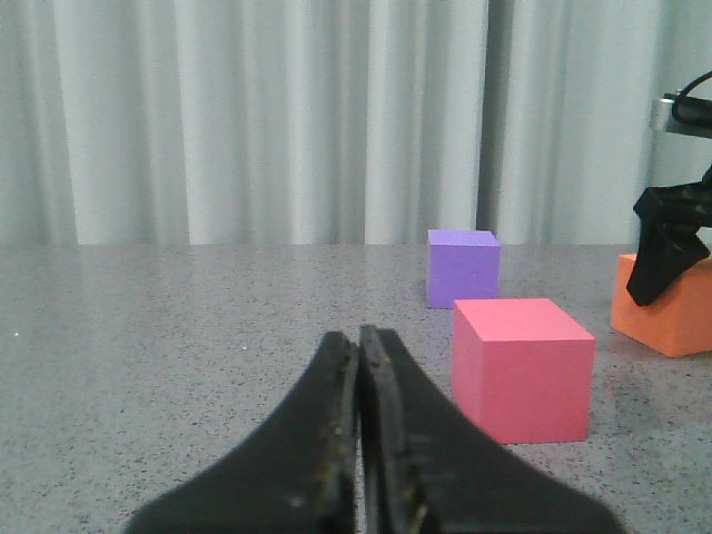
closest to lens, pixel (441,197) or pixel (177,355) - Pixel (177,355).
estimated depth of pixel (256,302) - 0.508 meters.
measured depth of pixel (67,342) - 0.425 meters.
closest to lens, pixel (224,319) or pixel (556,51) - Pixel (224,319).
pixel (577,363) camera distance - 0.287 meters.
